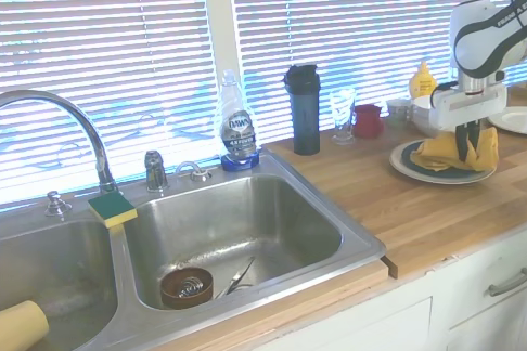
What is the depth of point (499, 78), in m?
0.937
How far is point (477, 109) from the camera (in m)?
0.957
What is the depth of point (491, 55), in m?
0.749
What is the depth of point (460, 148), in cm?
100.5
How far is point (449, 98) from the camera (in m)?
0.911
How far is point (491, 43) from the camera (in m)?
0.742
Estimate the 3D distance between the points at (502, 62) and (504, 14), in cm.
9.3
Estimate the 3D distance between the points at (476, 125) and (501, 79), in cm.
11.2
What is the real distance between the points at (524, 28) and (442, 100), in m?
0.237
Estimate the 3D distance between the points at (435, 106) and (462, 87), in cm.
7.0
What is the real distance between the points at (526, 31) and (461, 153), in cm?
36.2
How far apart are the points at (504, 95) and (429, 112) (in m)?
0.190
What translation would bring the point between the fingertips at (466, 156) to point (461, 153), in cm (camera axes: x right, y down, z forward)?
-1.5, -0.8, -0.5
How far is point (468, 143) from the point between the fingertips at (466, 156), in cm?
4.0
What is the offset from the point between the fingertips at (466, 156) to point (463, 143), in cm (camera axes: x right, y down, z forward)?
-1.7, -2.9, -3.0
